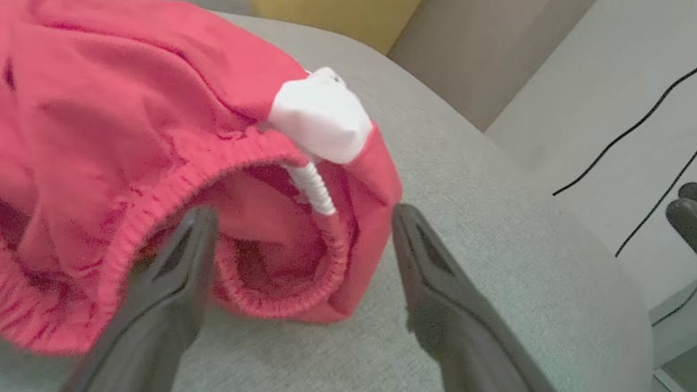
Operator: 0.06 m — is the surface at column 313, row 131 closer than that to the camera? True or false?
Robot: False.
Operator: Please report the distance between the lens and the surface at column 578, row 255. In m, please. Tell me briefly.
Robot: Estimated at 0.400 m.
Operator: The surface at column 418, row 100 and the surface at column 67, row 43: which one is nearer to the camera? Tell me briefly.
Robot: The surface at column 67, row 43 is closer.
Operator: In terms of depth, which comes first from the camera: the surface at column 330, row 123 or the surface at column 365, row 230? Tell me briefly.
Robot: Pretty sure it's the surface at column 330, row 123.
